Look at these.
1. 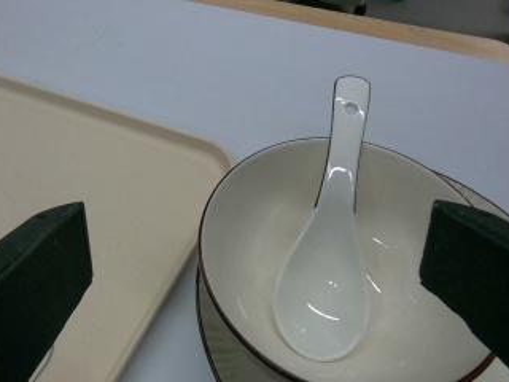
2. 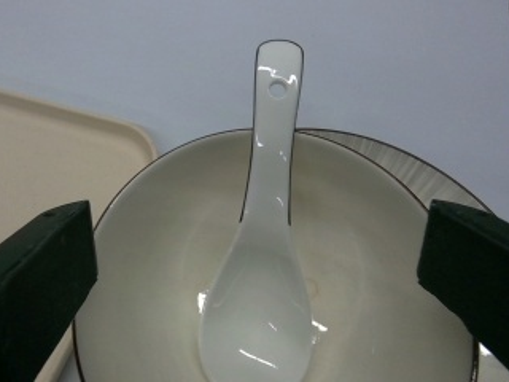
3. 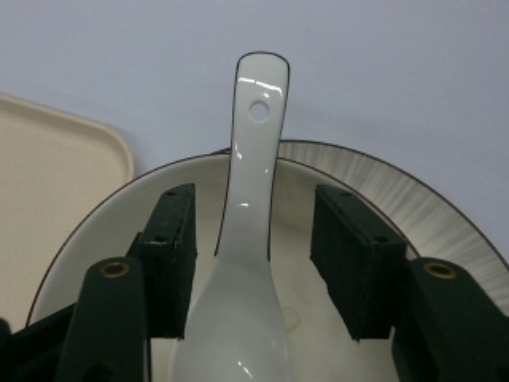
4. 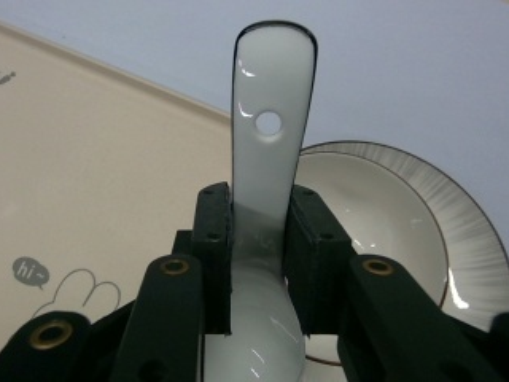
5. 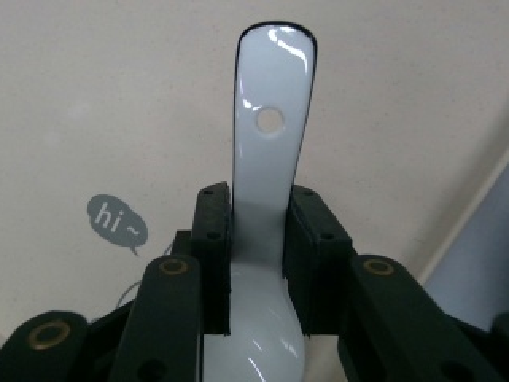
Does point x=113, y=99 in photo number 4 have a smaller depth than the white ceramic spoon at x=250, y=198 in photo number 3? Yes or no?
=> No.
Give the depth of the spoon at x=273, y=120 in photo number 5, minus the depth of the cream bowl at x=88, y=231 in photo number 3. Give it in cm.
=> -2.2 centimetres.
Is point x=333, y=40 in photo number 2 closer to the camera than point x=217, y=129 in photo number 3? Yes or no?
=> No.
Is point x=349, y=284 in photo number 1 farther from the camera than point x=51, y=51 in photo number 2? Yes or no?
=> No.
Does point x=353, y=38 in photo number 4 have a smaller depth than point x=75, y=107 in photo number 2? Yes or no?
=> No.
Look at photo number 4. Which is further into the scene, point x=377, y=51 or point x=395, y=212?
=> Point x=377, y=51.
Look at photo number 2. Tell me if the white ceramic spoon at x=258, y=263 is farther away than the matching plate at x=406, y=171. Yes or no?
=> No.
